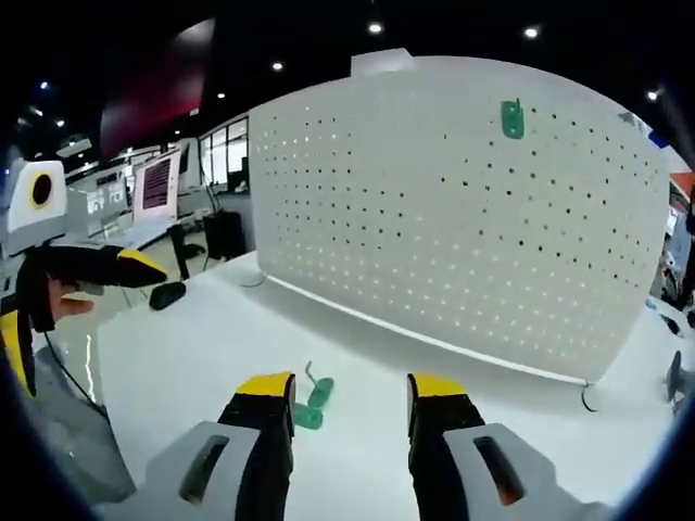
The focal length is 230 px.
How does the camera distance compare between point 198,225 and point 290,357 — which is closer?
point 290,357

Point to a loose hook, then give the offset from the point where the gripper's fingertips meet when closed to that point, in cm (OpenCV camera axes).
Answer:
(313, 402), offset (-5.3, 9.4, 9.6)

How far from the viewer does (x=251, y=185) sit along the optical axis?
415 millimetres

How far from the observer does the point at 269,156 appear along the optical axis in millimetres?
360

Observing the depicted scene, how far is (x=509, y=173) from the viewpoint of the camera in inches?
7.31

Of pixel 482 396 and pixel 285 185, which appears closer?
pixel 482 396

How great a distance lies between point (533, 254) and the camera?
0.654ft

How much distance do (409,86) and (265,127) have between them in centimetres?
26.9

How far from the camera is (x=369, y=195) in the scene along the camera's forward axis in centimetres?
28.9

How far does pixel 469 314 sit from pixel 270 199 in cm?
38.1

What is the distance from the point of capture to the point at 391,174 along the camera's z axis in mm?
262

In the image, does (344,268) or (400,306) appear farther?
(344,268)

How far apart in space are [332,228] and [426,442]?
0.31 m

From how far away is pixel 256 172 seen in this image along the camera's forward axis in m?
0.39

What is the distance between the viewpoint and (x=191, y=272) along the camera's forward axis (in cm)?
216.2

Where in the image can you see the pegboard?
(456, 217)

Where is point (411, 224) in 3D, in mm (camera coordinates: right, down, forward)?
(74, -55, 273)

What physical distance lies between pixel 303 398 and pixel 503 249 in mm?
286

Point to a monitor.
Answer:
[155, 185]

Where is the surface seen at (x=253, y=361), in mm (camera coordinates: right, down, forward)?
(-133, 128, 275)
